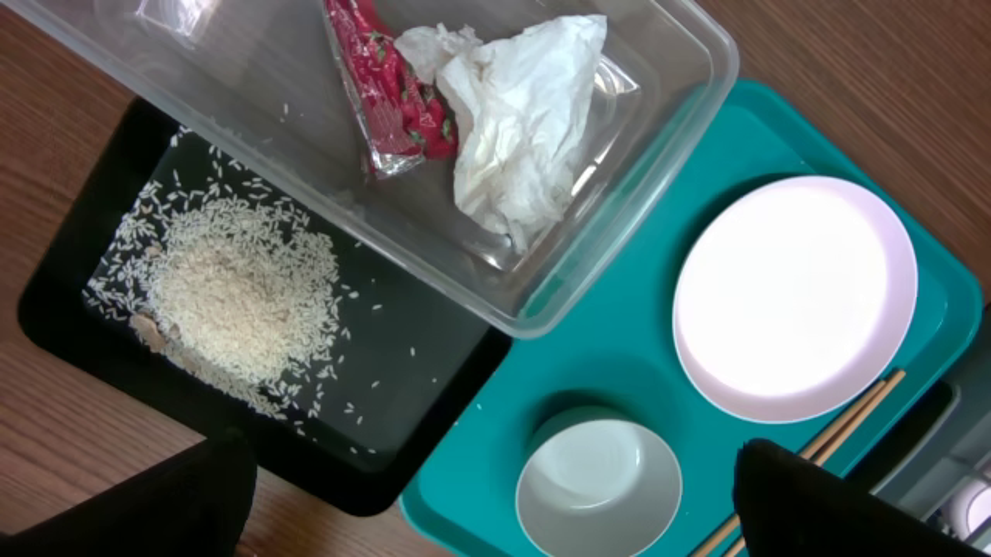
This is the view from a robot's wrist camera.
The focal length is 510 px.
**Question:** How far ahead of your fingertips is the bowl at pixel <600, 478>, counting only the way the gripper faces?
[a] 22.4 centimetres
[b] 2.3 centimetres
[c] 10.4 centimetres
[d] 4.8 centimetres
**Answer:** [a]

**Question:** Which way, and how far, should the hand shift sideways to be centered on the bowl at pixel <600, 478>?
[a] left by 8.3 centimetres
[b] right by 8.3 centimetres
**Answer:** [b]

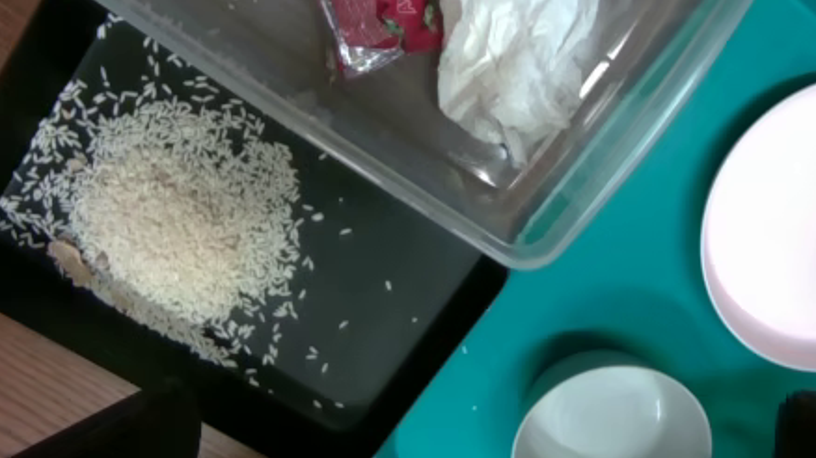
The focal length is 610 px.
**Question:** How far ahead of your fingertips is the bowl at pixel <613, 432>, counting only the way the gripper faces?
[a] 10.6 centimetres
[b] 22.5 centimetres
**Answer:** [b]

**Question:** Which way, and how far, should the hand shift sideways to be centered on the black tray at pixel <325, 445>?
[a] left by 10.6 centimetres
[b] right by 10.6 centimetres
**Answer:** [a]

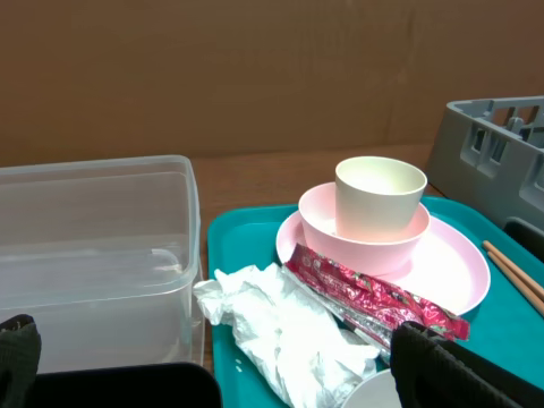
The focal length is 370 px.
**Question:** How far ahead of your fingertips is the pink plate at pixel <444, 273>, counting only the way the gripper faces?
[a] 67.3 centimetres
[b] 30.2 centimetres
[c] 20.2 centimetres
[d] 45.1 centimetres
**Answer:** [c]

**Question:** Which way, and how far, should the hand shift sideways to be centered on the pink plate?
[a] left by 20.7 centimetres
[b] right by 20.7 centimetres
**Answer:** [b]

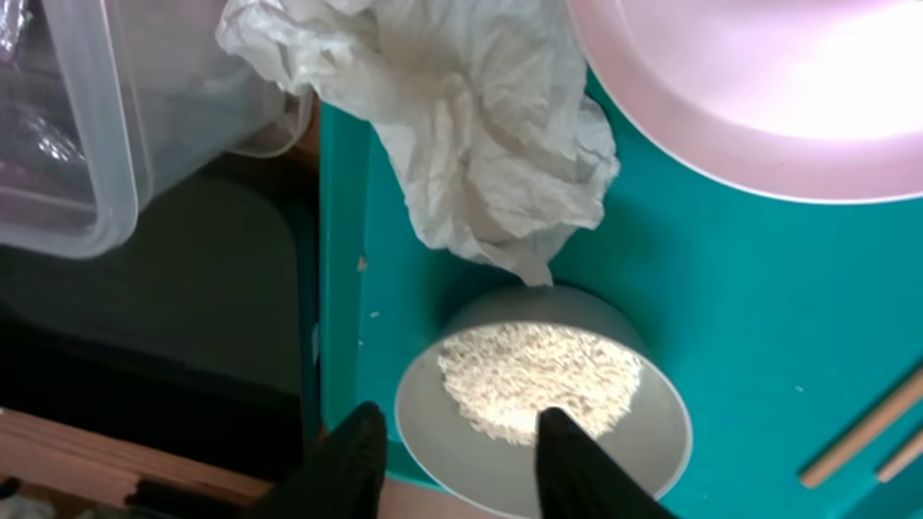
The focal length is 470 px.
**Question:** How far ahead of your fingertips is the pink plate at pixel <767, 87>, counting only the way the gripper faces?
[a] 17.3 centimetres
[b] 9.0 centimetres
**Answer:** [b]

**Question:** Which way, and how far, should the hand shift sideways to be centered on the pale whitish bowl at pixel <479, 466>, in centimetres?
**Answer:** Right by 0.8 centimetres

